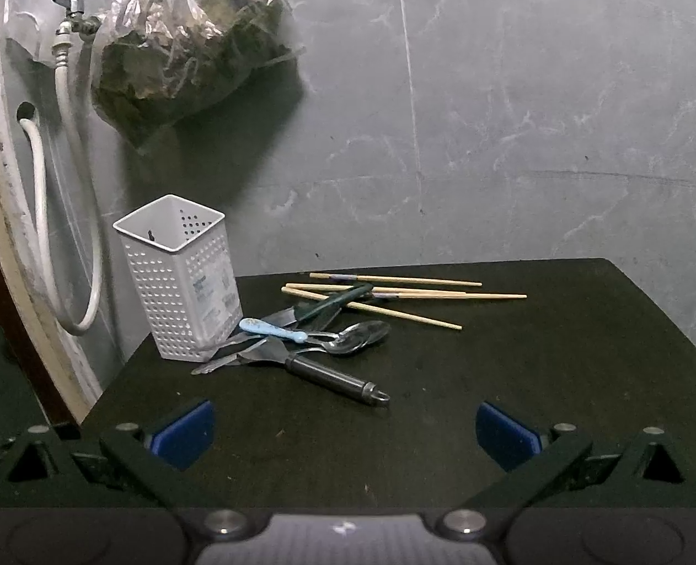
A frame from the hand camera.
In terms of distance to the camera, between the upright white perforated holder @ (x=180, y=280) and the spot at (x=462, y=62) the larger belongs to the spot at (x=462, y=62).
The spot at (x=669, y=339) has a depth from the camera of 37cm.
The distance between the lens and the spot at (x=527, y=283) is 53cm.
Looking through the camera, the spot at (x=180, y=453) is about 10cm away.
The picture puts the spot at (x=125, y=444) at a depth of 7cm.
